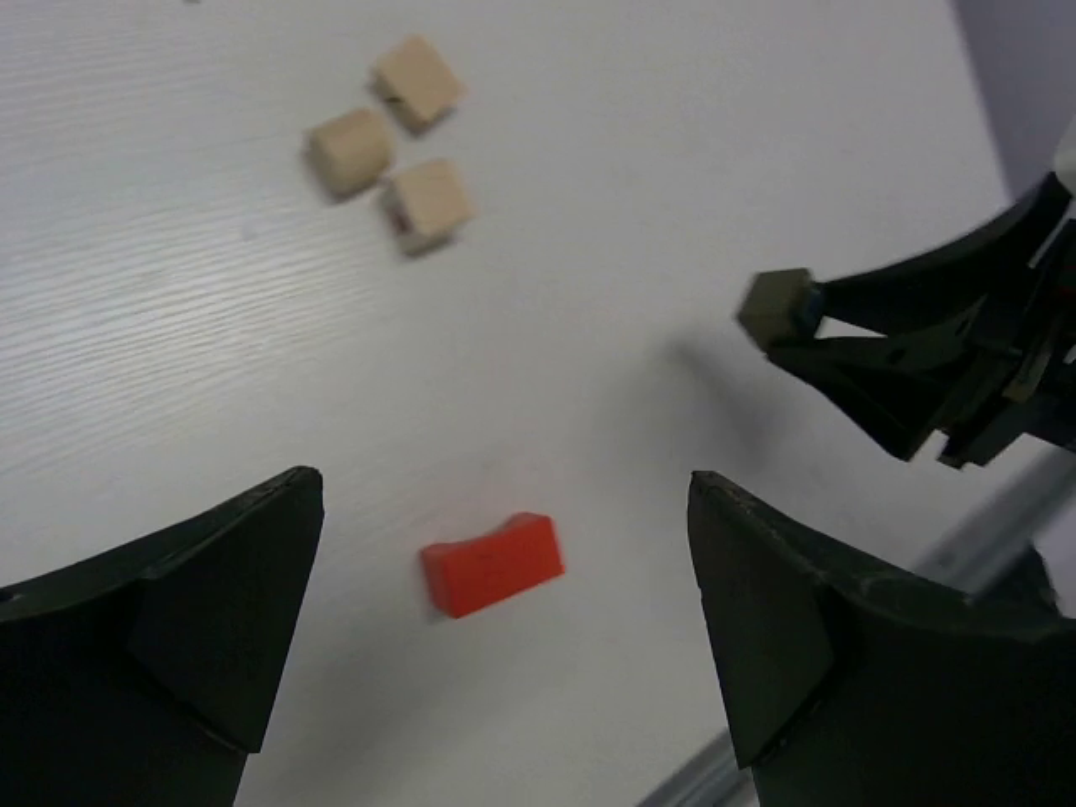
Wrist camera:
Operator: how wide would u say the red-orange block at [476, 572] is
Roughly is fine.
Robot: Probably around 0.03 m.
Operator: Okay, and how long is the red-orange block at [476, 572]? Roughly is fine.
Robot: It comes to about 0.06 m.
